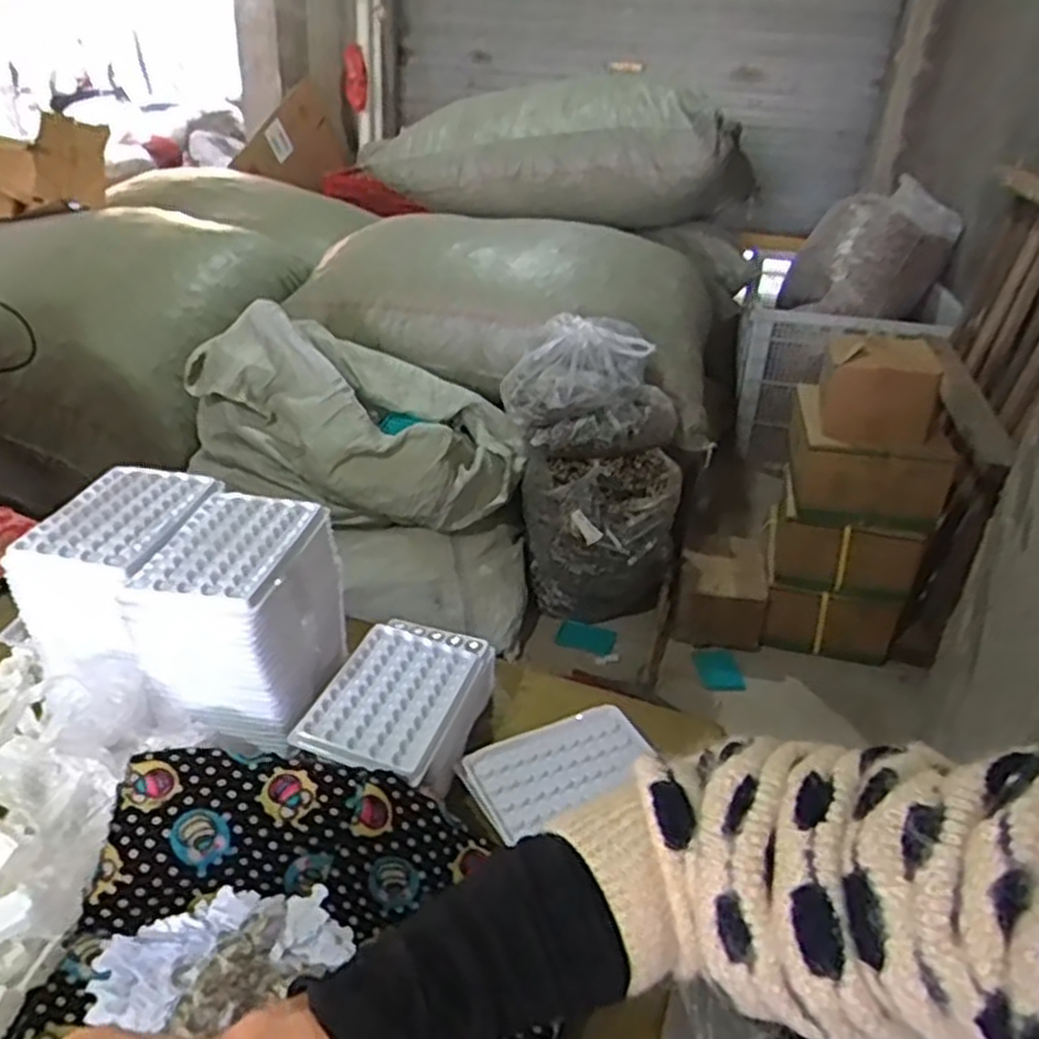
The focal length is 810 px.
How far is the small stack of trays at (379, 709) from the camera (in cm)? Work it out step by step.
Endpoints: (289, 733), (449, 788)
Physical size: about 12.2 cm
Size in pixels = sqrt((449 - 289)^2 + (788 - 733)^2) = 169 px
Distance = focal length * physical size / size in pixels = 810 * 12.2 / 169 = 58.5 cm
